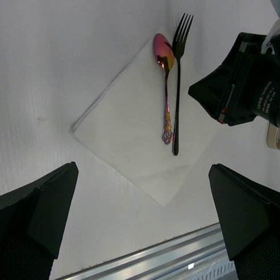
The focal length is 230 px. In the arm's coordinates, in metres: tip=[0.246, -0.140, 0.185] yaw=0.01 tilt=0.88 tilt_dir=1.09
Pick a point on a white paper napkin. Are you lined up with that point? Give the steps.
White paper napkin: pixel (130, 128)
Spot straight below the gripper: (79, 140)
Error right in the image ≈ 0.073 m
Error up in the image ≈ 0.013 m
Image right, in the arm's axes = (cos(yaw), sin(yaw)) = (cos(0.01), sin(0.01)) = (1.000, 0.010)
Image up, in the arm's axes = (-sin(yaw), cos(yaw)) = (-0.010, 1.000)
Move = error right × image right + error up × image up = 0.073 × (1.000, 0.010) + 0.013 × (-0.010, 1.000) = (0.073, 0.014) m
Goal = tip + move = (0.246, -0.140) + (0.073, 0.014) = (0.319, -0.126) m
Distance to move = √(0.073² + 0.014²) = 0.074 m
Lined up (within 0.02 m)? 0.074 ≥ 0.02, so no
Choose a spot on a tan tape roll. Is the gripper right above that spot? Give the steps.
Tan tape roll: pixel (276, 137)
Spot straight below the gripper: (79, 140)
Error right in the image ≈ 0.420 m
Error up in the image ≈ -0.017 m
Image right, in the arm's axes = (cos(yaw), sin(yaw)) = (cos(0.01), sin(0.01)) = (1.000, 0.010)
Image up, in the arm's axes = (-sin(yaw), cos(yaw)) = (-0.010, 1.000)
Move = error right × image right + error up × image up = 0.420 × (1.000, 0.010) + (-0.017) × (-0.010, 1.000) = (0.420, -0.013) m
Goal = tip + move = (0.246, -0.140) + (0.420, -0.013) = (0.666, -0.153) m
Distance to move = √(0.420² + (-0.013)²) = 0.420 m
Lined up (within 0.02 m)? 0.420 ≥ 0.02, so no
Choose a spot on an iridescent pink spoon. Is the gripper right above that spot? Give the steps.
Iridescent pink spoon: pixel (163, 55)
Spot straight below the gripper: (79, 140)
Error right in the image ≈ 0.118 m
Error up in the image ≈ 0.116 m
Image right, in the arm's axes = (cos(yaw), sin(yaw)) = (cos(0.01), sin(0.01)) = (1.000, 0.010)
Image up, in the arm's axes = (-sin(yaw), cos(yaw)) = (-0.010, 1.000)
Move = error right × image right + error up × image up = 0.118 × (1.000, 0.010) + 0.116 × (-0.010, 1.000) = (0.117, 0.117) m
Goal = tip + move = (0.246, -0.140) + (0.117, 0.117) = (0.363, -0.023) m
Distance to move = √(0.117² + 0.117²) = 0.165 m
Lined up (within 0.02 m)? 0.165 ≥ 0.02, so no
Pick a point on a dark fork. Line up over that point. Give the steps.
Dark fork: pixel (177, 87)
Spot straight below the gripper: (79, 140)
Error right in the image ≈ 0.154 m
Error up in the image ≈ 0.074 m
Image right, in the arm's axes = (cos(yaw), sin(yaw)) = (cos(0.01), sin(0.01)) = (1.000, 0.010)
Image up, in the arm's axes = (-sin(yaw), cos(yaw)) = (-0.010, 1.000)
Move = error right × image right + error up × image up = 0.154 × (1.000, 0.010) + 0.074 × (-0.010, 1.000) = (0.153, 0.076) m
Goal = tip + move = (0.246, -0.140) + (0.153, 0.076) = (0.399, -0.064) m
Distance to move = √(0.153² + 0.076²) = 0.171 m
Lined up to begin with (within 0.02 m)? 0.171 ≥ 0.02, so no
